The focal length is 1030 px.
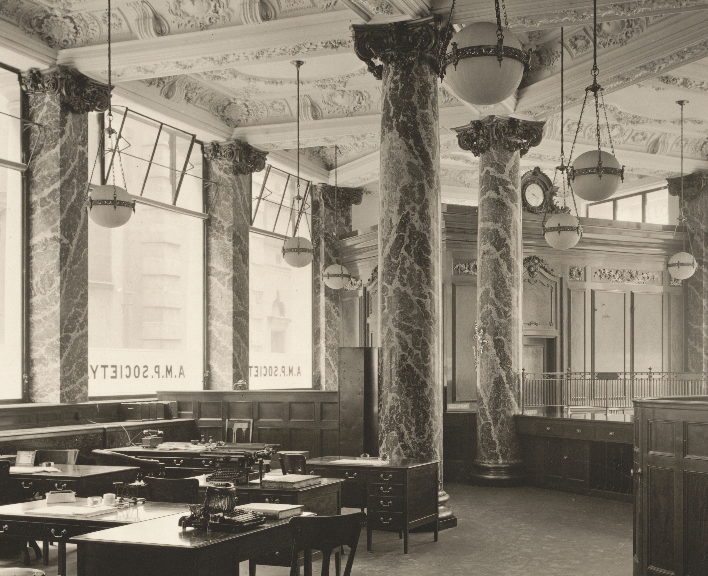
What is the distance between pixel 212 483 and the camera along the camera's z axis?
5.87 m

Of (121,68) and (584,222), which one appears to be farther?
(584,222)

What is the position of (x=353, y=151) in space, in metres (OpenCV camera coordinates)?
(0.01, -2.58, 19.37)

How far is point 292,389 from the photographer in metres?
16.5

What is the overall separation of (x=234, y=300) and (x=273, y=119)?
2.97 meters

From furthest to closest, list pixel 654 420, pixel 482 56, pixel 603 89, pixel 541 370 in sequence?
pixel 541 370 → pixel 603 89 → pixel 654 420 → pixel 482 56

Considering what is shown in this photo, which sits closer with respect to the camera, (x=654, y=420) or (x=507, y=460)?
(x=654, y=420)

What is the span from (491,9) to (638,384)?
9314mm

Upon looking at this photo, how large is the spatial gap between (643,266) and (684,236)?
120 cm

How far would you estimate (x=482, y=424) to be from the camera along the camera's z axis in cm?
1373

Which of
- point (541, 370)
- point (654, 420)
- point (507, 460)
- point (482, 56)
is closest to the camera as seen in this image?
point (482, 56)

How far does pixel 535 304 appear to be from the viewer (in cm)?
1676

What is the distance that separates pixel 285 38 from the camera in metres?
11.4

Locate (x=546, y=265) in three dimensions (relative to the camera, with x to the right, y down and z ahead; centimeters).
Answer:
(320, -37, 1685)

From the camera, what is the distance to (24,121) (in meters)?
13.0

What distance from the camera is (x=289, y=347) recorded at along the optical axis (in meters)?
20.3

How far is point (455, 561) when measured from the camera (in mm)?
8637

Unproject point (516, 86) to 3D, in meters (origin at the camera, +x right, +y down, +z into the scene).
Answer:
(0.93, -1.15, 5.80)

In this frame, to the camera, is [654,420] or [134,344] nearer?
[654,420]

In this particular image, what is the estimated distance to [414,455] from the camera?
10333mm

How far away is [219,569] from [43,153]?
8586 millimetres

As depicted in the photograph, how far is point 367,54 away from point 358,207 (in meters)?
11.2

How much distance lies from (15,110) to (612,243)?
9.86 metres
